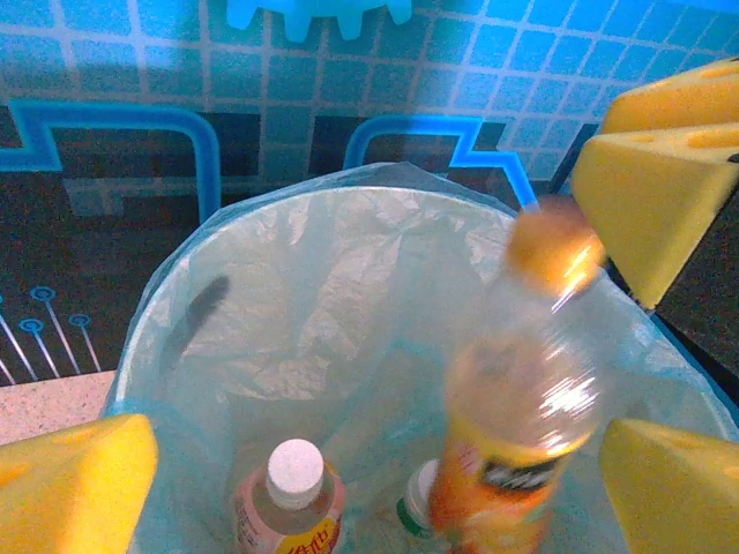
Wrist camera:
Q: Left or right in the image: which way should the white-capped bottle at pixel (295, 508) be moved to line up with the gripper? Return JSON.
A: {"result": "right"}
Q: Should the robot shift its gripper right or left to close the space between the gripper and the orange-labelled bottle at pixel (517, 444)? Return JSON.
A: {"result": "right"}
